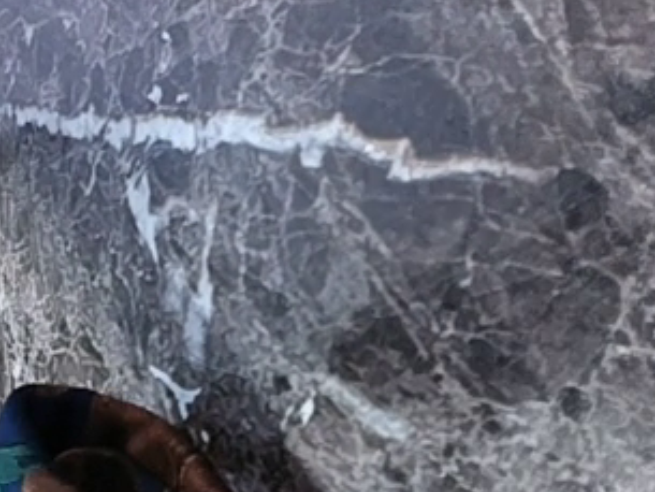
(1) As seen in the photo, which lies farther from the camera: the surface at x=555, y=114 or the surface at x=207, y=263?
Solution: the surface at x=207, y=263
(2) The surface at x=361, y=445 closer than the surface at x=619, y=119? (Y/N)
Solution: N
(3) Which one is more in the foreground, the surface at x=576, y=383 or the surface at x=198, y=110?
Solution: the surface at x=576, y=383
(4) Determine whether the surface at x=482, y=87 is positioned at a distance of less than 200 mm from the camera. (Y/N)
Solution: Y
(5) So how far is the surface at x=555, y=114 from the surface at x=207, y=263? Use mm.
Solution: roughly 68 mm
(6) Measure the straight-line distance from the surface at x=361, y=445 to the surface at x=576, y=383. Use mm.
Solution: roughly 34 mm
